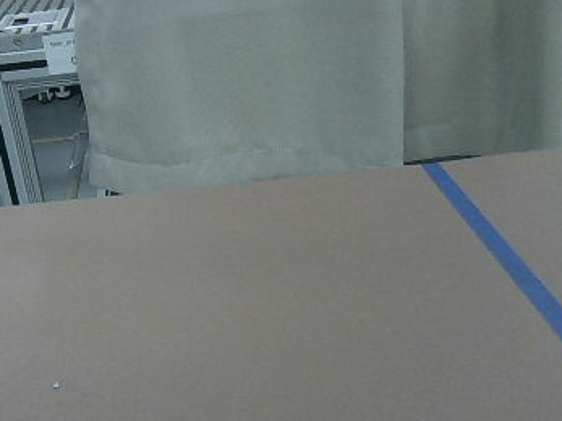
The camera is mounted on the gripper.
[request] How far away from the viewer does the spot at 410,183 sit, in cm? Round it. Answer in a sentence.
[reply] From the lens, the spot at 410,183 is about 42 centimetres away.
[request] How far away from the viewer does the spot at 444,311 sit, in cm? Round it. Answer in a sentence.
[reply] From the lens, the spot at 444,311 is about 31 centimetres away.
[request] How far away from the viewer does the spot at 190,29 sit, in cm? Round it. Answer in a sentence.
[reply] From the lens, the spot at 190,29 is about 93 centimetres away.
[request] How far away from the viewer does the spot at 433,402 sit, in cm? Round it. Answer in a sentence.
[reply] From the lens, the spot at 433,402 is about 27 centimetres away.
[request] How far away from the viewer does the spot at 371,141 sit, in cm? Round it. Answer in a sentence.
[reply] From the lens, the spot at 371,141 is about 99 centimetres away.
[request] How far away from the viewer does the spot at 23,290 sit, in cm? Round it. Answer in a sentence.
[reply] From the lens, the spot at 23,290 is about 34 centimetres away.
